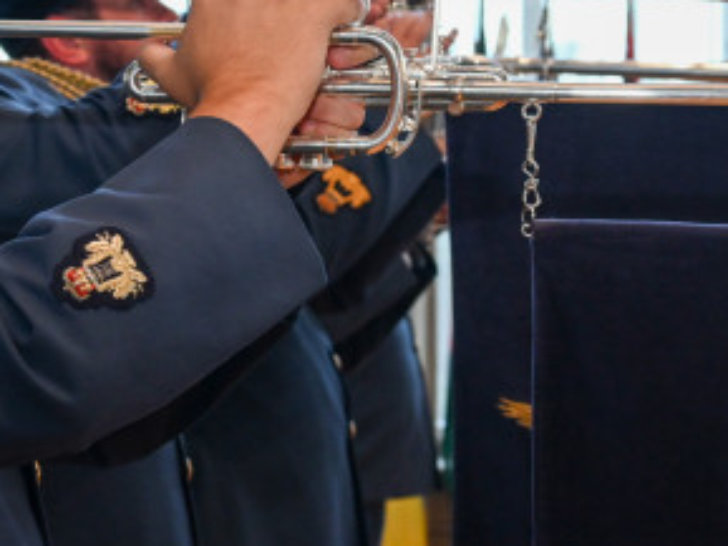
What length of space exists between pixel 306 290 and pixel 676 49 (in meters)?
4.70

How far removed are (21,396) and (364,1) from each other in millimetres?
352

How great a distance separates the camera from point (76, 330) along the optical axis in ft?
3.67

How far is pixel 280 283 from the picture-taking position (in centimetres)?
119

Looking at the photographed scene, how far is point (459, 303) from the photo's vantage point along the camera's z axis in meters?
2.54

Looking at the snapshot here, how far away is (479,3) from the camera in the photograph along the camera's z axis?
494 cm

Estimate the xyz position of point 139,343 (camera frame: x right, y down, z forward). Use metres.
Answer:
(-0.12, 0.04, 1.13)

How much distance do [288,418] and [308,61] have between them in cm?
143

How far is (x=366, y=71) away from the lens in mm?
1619

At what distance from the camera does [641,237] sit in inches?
70.1

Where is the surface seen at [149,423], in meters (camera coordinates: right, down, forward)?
(-0.15, 0.11, 1.44)

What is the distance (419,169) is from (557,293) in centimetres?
99

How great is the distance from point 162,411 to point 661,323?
533 millimetres

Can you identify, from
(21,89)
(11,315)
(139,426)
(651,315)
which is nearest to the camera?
(11,315)

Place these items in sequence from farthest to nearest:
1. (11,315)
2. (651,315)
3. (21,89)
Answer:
(21,89) → (651,315) → (11,315)

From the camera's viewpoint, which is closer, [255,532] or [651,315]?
[651,315]

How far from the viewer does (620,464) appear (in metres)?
1.79

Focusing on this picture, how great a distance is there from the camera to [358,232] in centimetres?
272

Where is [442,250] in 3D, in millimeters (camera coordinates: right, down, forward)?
(230, -67, 6081)

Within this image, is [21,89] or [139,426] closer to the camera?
[139,426]

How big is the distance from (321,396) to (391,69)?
1.31m

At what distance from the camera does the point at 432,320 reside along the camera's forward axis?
19.4 feet
